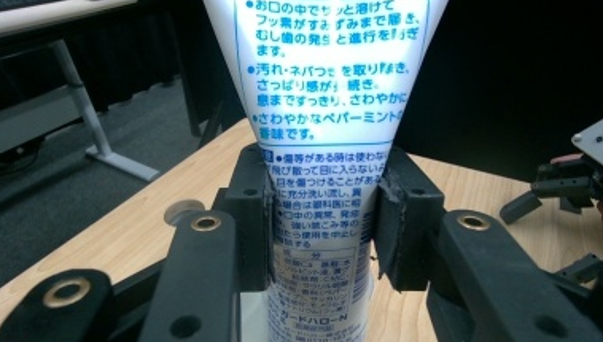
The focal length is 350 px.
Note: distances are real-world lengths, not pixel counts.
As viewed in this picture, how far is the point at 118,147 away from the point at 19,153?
1.604 ft

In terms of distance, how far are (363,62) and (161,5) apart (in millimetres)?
1256

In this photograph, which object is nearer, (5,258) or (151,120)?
(5,258)

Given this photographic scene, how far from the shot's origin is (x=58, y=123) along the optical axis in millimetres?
1544

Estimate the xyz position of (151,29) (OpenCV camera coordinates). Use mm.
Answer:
(-1061, -1004, 2423)

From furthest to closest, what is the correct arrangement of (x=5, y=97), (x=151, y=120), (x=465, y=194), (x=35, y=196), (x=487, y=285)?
(x=151, y=120) → (x=5, y=97) → (x=35, y=196) → (x=465, y=194) → (x=487, y=285)

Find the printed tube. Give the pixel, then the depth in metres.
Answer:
(319, 190), 0.091 metres

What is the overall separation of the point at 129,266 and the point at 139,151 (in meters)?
1.671

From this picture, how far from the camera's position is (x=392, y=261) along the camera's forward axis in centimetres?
8.9

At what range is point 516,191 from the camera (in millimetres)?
435

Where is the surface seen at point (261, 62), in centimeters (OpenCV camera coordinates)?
(-0.9, -2.5, 8.0)

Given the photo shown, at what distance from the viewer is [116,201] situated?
151.3cm

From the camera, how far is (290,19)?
77 millimetres

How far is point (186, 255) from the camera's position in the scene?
0.210 ft

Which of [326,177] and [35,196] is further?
[35,196]

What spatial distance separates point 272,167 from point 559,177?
38.8 centimetres

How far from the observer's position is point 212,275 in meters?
0.059

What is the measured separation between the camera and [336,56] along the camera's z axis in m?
0.080
